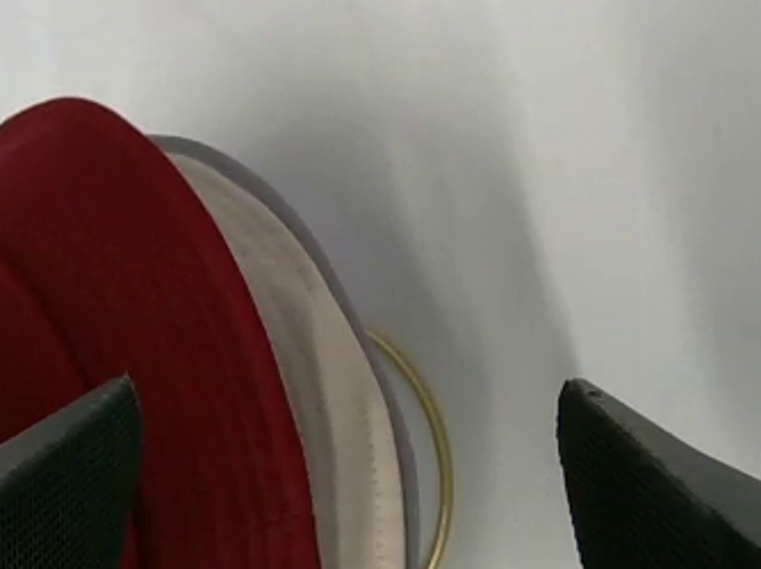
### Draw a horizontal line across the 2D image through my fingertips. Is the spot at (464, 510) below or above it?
In the 2D image, the spot at (464, 510) is below the fingertips.

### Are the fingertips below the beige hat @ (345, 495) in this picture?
No.

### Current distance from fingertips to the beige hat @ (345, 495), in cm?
Something like 10.2cm.

